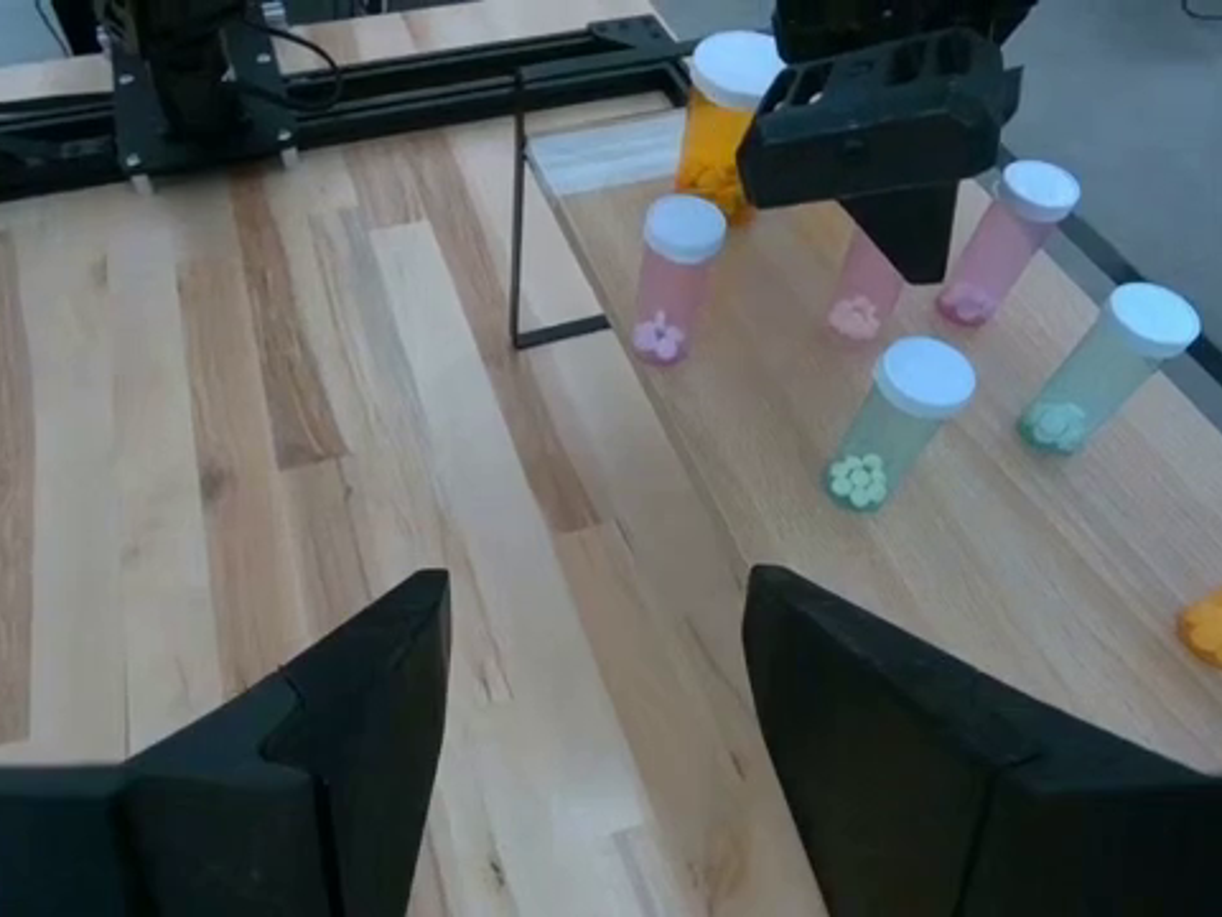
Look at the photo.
Q: width of the white-capped pink bottle near 1039,189? Round it.
A: Best guess: 1 in.
Q: width of the white cap near 922,370? Round it.
A: Best guess: 1 in.
Q: Please give distance of the white-capped pink bottle near 1039,189 from the white cap near 922,370. Round it.
A: It's about 4 in.
Q: Which is closer to where the photo was taken from, the white-capped pink bottle near 1039,189 or the white cap near 922,370?
A: That's the white cap.
